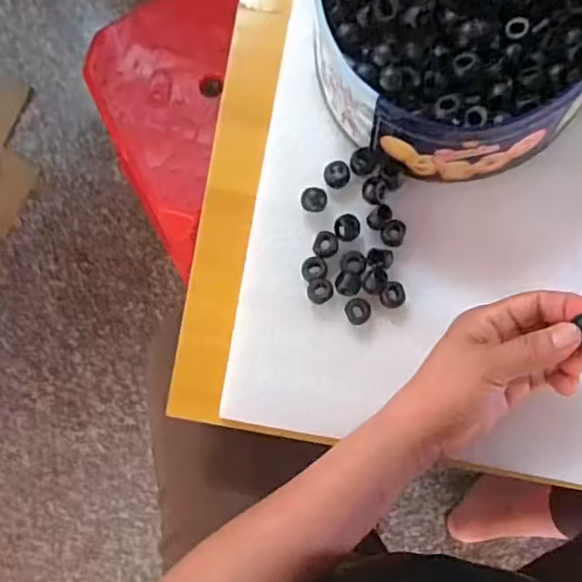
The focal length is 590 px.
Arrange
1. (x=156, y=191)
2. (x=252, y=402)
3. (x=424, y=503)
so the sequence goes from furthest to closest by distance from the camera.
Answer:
(x=424, y=503)
(x=156, y=191)
(x=252, y=402)

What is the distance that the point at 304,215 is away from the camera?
43.3 cm

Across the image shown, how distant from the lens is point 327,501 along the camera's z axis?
0.353 metres

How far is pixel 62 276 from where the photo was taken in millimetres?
998

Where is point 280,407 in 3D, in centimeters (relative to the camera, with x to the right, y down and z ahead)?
(-0.7, 8.6, 40.8)

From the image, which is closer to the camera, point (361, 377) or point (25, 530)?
point (361, 377)

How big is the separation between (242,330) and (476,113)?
19.6cm

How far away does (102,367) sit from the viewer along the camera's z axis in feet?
3.120

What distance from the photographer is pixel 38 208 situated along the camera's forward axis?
3.357 feet

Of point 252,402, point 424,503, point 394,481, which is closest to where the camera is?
point 394,481

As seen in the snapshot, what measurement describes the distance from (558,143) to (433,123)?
4.54 inches

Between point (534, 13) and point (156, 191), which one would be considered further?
point (156, 191)

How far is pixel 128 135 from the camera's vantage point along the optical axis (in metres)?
0.732

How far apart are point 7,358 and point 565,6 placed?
896mm

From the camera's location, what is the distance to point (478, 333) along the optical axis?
0.363 meters

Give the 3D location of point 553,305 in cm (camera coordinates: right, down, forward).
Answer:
(15.9, 1.3, 36.1)

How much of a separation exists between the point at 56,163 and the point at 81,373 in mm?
346

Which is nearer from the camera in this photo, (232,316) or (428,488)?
(232,316)

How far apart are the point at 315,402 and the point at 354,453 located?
0.203ft

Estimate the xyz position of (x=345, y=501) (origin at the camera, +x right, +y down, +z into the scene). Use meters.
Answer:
(0.035, 0.137, 0.354)

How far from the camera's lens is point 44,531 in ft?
2.903

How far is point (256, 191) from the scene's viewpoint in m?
0.439

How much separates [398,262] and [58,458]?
72.1cm
